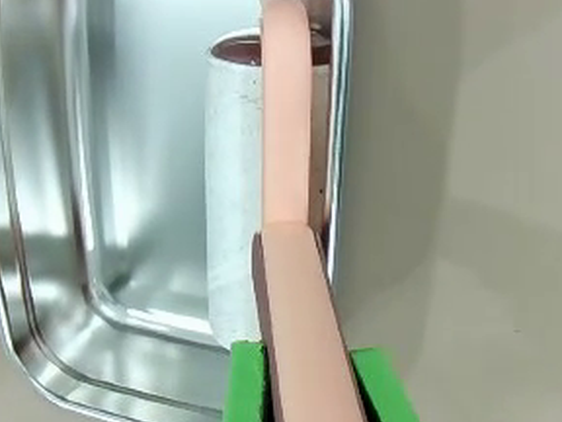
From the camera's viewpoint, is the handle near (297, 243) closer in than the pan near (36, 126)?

Yes.

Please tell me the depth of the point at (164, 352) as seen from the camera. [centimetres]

28.8 centimetres.

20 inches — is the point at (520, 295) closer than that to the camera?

Yes.

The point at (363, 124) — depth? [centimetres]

24.3 centimetres.

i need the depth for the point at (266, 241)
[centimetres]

18.3 centimetres.

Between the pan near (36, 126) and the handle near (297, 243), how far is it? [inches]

5.1 inches.

